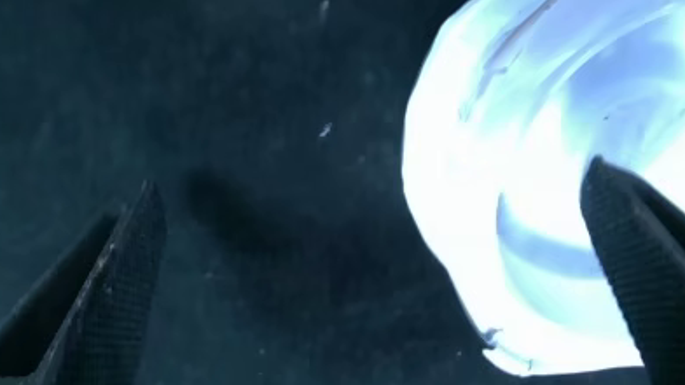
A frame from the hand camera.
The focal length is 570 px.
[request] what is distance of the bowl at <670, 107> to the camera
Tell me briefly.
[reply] The depth is 11.5 centimetres.
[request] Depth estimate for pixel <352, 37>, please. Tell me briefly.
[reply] 12.4 centimetres or so.
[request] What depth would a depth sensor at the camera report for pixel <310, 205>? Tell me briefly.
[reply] 14.2 centimetres.
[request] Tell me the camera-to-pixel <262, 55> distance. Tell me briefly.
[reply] 12.4 centimetres, roughly.
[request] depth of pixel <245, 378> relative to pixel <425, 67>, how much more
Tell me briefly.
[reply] By about 3.8 centimetres.
